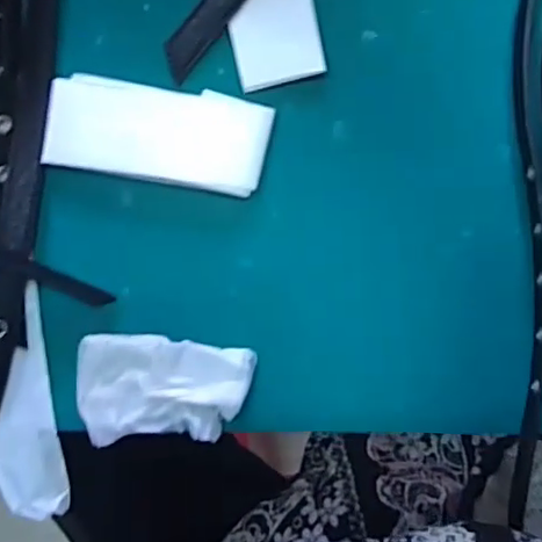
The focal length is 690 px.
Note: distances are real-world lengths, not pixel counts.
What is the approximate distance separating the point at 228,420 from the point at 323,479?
16.7 cm

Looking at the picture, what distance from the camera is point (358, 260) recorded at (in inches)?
15.73

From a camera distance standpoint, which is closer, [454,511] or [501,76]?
[501,76]

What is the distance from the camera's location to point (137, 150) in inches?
14.98

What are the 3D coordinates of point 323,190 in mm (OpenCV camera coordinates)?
(29, -46, 393)

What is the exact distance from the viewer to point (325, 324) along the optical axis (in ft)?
1.314

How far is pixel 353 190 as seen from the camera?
1.295 ft

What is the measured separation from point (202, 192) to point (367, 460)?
10.30 inches

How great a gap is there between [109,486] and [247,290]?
287 mm

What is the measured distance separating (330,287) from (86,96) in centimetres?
17.4

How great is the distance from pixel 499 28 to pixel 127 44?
0.205 metres

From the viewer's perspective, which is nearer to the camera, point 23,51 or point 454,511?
point 23,51

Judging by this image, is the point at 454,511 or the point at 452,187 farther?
the point at 454,511

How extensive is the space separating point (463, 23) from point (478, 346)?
0.594 ft

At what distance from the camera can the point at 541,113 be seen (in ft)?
1.250

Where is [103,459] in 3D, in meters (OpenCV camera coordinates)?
(-0.144, 0.161, 0.586)

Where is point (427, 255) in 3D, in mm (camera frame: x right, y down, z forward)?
(89, -9, 401)

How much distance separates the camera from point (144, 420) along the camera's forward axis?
15.77 inches

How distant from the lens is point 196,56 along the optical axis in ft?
1.242

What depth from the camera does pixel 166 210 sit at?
1.277ft

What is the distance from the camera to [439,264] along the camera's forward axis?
0.401 m
